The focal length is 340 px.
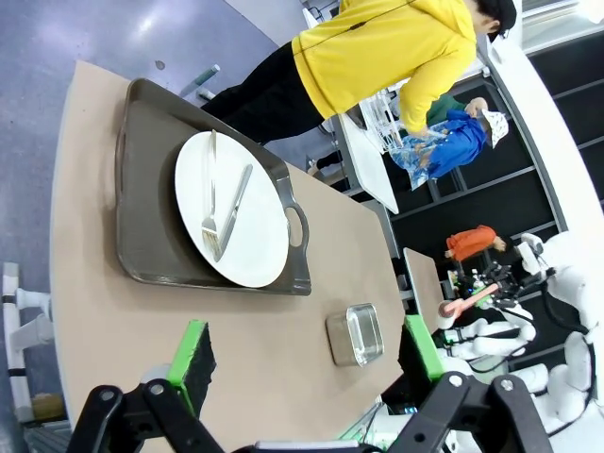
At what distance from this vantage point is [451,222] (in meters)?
4.163

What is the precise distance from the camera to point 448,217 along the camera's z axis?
418.5 centimetres

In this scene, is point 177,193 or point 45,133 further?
point 45,133

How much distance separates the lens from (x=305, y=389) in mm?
548

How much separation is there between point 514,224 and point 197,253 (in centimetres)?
427.9

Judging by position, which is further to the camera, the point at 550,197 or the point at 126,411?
the point at 550,197

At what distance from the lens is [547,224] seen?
3442mm

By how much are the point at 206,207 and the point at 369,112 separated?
1629 millimetres

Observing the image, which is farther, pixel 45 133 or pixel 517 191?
pixel 517 191

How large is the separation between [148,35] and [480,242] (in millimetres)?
3675

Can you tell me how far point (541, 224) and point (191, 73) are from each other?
13.370 ft

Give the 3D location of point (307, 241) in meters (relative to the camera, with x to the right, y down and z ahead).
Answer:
(0.012, 0.019, 0.669)

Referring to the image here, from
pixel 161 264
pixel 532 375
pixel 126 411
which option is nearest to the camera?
pixel 126 411

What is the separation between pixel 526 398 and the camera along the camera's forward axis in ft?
0.280

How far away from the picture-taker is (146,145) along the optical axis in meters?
0.417

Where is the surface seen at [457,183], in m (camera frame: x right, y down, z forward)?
(2.041, -0.625, 4.131)

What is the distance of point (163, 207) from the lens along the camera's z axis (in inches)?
16.34

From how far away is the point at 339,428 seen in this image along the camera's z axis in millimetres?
590

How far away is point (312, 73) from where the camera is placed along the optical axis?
101.6 cm

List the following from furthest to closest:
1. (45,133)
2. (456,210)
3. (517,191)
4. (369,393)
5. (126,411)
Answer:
1. (456,210)
2. (517,191)
3. (45,133)
4. (369,393)
5. (126,411)

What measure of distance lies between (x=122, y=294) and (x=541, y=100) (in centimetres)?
477.8

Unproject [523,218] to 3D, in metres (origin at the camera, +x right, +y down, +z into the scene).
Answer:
(2.753, -0.160, 3.626)

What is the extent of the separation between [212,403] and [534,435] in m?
0.384
